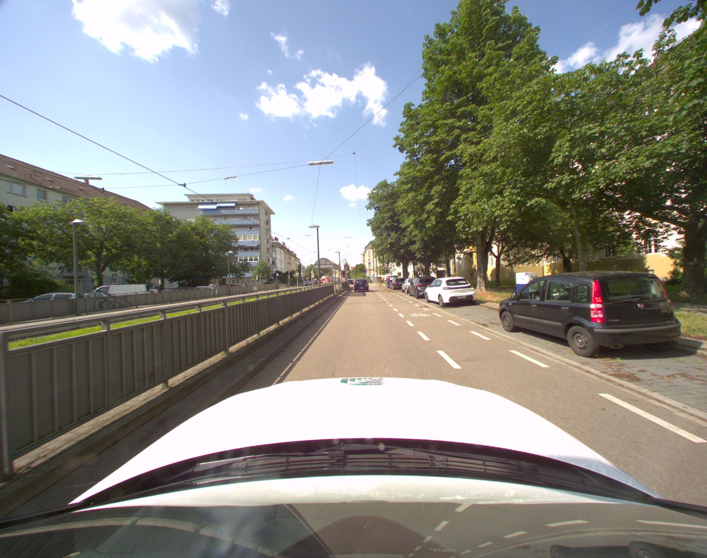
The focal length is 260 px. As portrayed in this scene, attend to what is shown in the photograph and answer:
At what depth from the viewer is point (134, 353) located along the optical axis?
278 centimetres

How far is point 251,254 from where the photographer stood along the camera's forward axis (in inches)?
2685

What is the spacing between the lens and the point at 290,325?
8.02 m

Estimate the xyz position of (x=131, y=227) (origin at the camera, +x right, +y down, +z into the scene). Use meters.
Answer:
(-22.62, -4.92, 26.38)

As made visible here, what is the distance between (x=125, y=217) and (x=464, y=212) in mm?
31162

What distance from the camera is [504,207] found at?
963 cm

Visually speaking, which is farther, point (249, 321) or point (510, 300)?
point (510, 300)

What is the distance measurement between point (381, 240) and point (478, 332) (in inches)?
885

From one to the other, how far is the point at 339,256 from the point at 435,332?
24626mm

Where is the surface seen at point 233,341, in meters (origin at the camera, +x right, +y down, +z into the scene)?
(-2.30, 1.17, 4.89)

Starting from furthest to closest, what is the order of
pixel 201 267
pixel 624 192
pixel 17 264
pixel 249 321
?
pixel 201 267, pixel 17 264, pixel 624 192, pixel 249 321

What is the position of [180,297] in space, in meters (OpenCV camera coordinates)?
(-13.47, 1.51, 20.07)

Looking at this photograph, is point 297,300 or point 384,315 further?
point 384,315

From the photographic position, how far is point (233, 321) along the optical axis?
4867 mm

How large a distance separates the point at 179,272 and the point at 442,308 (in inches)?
1440

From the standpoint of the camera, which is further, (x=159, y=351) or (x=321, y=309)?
(x=321, y=309)

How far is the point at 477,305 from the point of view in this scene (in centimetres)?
1292

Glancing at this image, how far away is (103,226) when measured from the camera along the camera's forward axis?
2399cm

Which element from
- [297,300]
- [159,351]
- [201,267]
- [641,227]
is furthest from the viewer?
[201,267]

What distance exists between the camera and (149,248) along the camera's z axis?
30.4m

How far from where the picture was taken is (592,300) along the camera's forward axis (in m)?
4.56

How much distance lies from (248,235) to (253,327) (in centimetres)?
6866

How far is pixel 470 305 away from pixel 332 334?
8.62 meters
